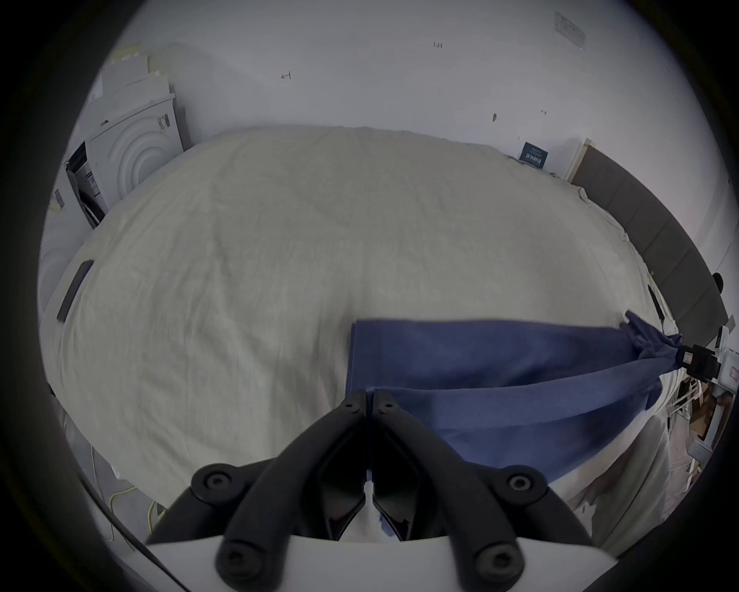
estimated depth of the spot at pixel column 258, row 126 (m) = 0.751
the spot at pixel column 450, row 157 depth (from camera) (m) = 0.547
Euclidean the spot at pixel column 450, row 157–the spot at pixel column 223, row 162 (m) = 0.652
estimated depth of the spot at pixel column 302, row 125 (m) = 0.794
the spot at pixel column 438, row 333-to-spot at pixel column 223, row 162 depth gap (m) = 0.233
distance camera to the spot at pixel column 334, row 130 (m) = 0.676
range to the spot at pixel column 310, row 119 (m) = 0.777
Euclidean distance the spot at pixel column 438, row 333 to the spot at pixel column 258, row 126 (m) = 1.179
